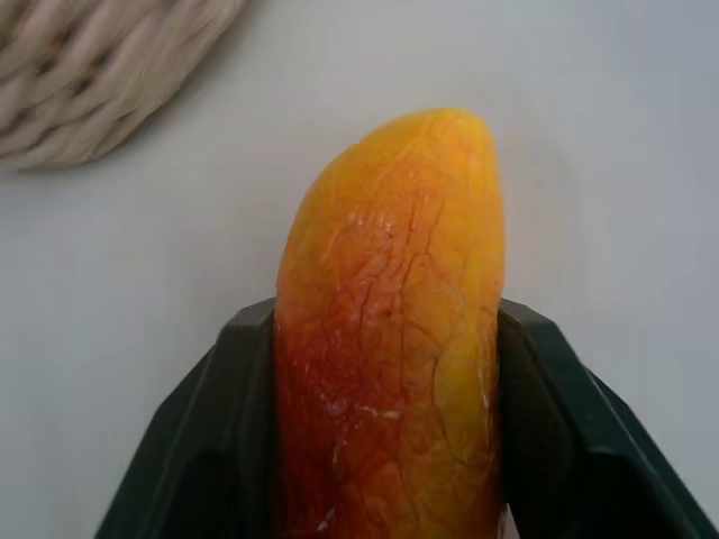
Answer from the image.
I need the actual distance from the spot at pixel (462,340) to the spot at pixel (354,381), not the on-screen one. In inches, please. 0.7 inches
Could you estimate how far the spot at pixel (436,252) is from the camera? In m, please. 0.069 metres
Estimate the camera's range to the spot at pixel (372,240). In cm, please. 6.8 centimetres
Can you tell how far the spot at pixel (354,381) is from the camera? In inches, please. 2.6 inches
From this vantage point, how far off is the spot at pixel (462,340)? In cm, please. 6.6 centimetres
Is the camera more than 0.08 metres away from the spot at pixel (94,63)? yes
